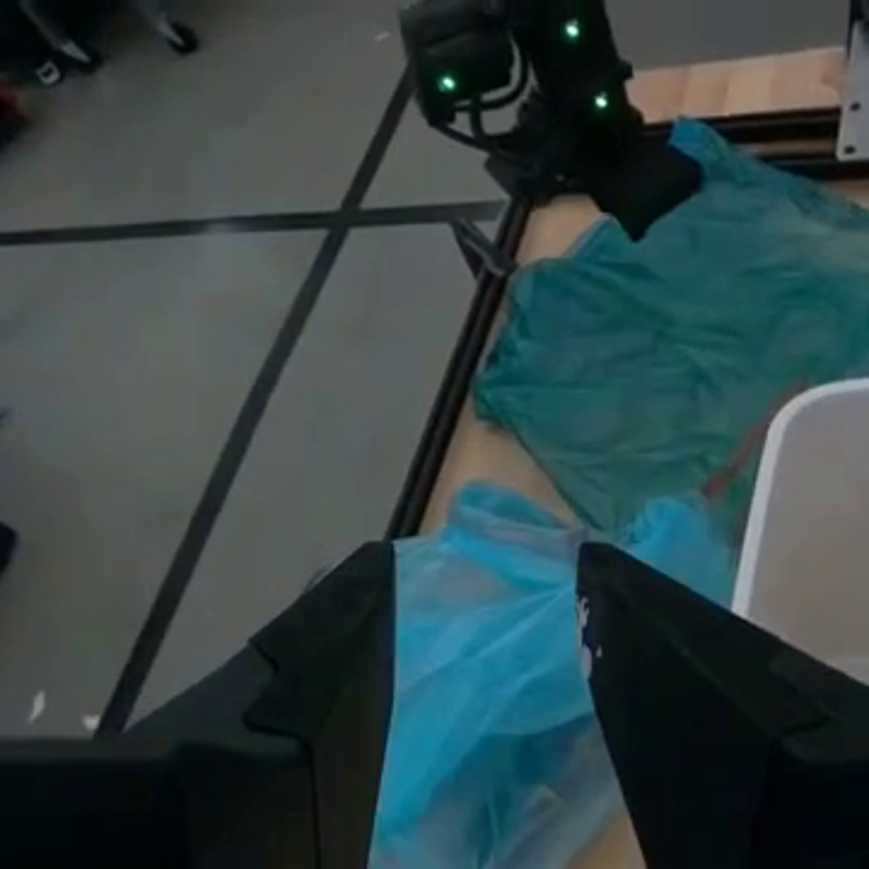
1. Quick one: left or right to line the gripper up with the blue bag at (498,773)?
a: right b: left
a
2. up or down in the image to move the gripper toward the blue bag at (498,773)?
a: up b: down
b
